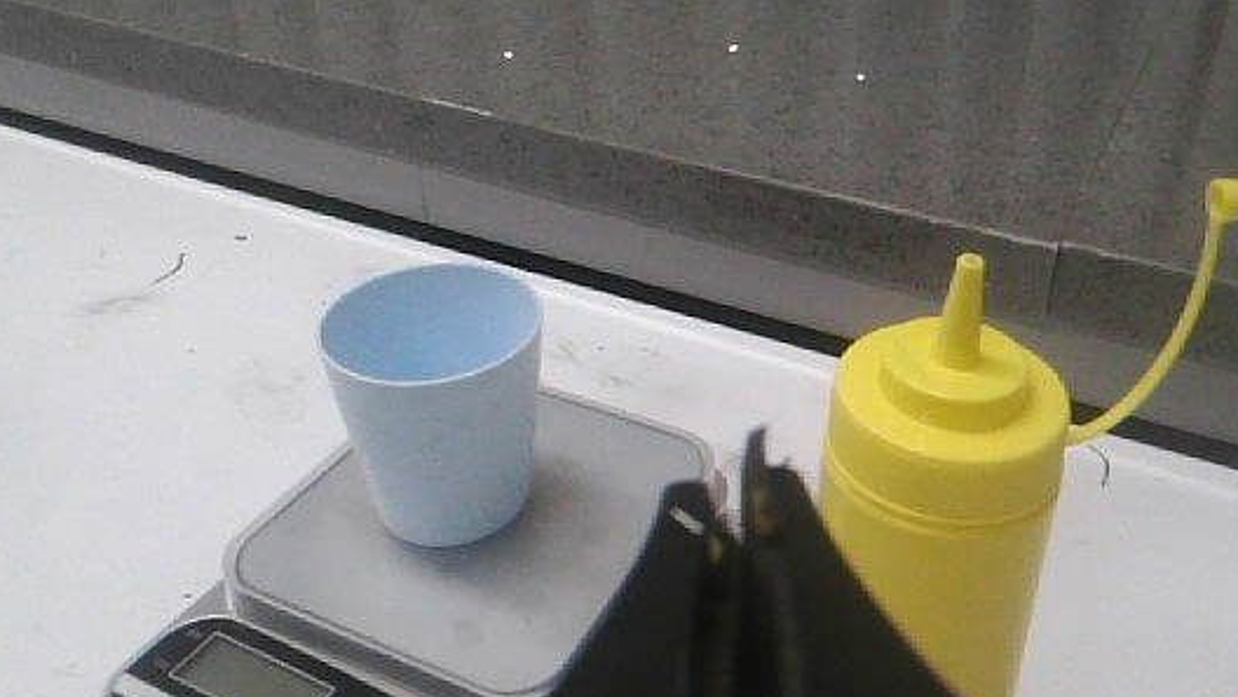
How wide is the cup at <434, 400>, so I know how far to open the claw?
Answer:
About 6.6 centimeters
I need the length of the cup at <434, 400>.
Answer:
About 10.3 centimeters
